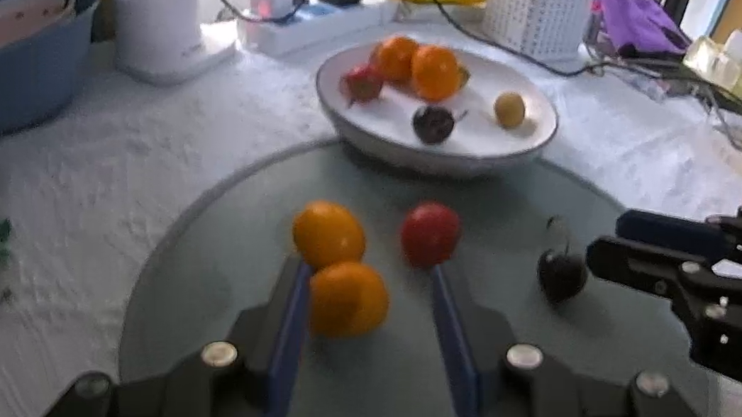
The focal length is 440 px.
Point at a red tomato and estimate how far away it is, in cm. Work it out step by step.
Position in the image: (429, 234)
Edges: (418, 268), (440, 203)
Size in the image = √((440 - 418)² + (268 - 203)²) = 69 px
Physical size ≈ 3.4 cm
Distance = focal length · physical size / size in the image = 440 · 3.4 / 69 = 21.7 cm
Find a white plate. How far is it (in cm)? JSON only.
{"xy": [371, 135], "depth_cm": 24.7}
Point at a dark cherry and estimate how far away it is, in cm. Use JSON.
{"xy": [562, 274], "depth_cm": 19.6}
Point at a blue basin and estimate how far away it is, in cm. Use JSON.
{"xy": [9, 49], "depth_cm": 20.2}
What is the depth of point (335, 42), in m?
0.432
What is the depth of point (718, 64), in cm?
40.0
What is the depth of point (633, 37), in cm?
46.7
